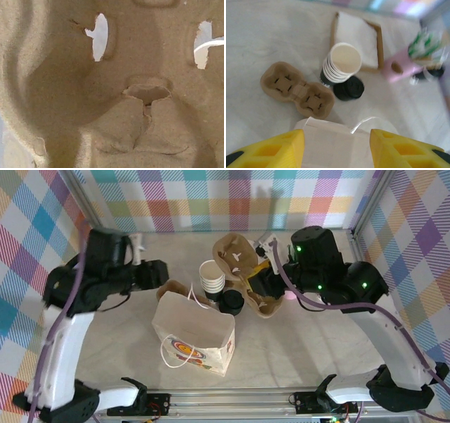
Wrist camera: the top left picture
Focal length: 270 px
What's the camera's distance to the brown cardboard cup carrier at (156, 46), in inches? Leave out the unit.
5

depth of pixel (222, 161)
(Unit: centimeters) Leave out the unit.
9

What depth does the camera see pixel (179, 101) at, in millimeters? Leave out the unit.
120

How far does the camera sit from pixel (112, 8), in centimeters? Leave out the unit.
13

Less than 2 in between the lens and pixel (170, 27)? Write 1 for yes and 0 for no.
0

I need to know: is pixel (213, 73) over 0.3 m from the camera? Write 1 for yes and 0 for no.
0

